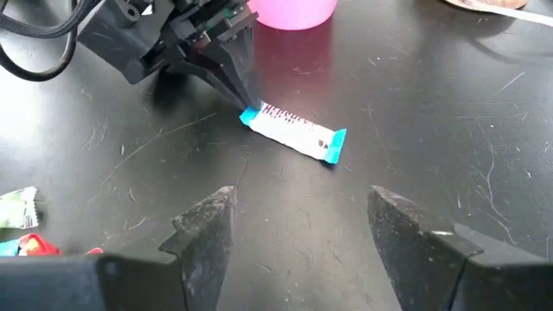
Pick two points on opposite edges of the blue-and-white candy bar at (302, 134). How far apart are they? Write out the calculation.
True span ≈ 9.5 cm
Edge pixels: (241, 114), (342, 148)
Span in pixels = √((342 − 241)² + (148 − 114)²) = 107 px
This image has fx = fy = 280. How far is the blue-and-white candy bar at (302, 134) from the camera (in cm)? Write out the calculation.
Depth = focal length × true span ÷ span in pixels = 280 × 9.5 ÷ 107 = 24.9 cm
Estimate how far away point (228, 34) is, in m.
0.21
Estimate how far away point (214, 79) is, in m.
0.24
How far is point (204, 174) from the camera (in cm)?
23.5
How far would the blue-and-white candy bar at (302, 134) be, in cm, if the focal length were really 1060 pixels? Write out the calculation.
Depth = focal length × true span ÷ span in pixels = 1060 × 9.5 ÷ 107 = 94.1 cm
